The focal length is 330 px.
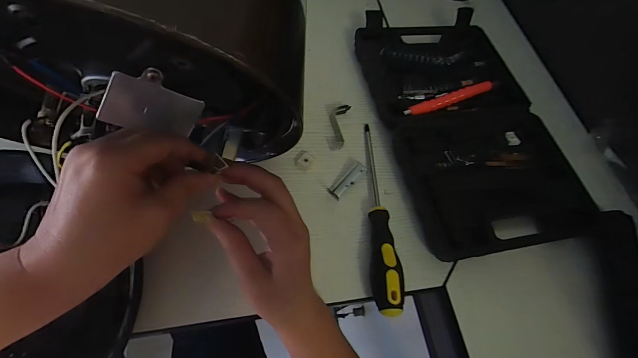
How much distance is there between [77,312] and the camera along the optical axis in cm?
26.6

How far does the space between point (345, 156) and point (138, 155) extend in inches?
9.89

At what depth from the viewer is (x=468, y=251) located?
1.130 ft

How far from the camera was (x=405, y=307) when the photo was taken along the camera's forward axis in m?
0.505

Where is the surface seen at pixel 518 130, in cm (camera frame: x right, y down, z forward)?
(26.6, -6.6, 44.3)

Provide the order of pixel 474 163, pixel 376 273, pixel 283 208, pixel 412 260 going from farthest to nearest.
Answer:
pixel 474 163 → pixel 412 260 → pixel 376 273 → pixel 283 208

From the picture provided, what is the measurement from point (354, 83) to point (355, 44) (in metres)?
0.072

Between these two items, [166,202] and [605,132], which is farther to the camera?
[605,132]

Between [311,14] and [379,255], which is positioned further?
[311,14]

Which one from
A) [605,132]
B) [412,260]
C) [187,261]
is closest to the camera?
[187,261]

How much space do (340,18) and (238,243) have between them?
1.283 feet

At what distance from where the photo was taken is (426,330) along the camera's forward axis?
1.491 feet

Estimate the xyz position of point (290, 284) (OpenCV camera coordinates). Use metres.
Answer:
(-0.021, 0.076, 0.239)

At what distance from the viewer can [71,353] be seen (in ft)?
0.843

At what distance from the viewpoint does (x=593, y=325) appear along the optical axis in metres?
0.354

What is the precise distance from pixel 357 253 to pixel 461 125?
0.734 ft

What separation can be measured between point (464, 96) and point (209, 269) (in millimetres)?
387

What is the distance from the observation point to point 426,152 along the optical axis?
0.403 meters

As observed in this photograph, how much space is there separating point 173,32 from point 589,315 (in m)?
0.462

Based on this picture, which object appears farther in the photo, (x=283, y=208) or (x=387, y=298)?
(x=387, y=298)

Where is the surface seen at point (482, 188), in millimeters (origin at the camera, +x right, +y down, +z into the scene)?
(180, 10, 366)

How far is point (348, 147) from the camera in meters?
0.406

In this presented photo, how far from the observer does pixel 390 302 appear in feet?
0.982
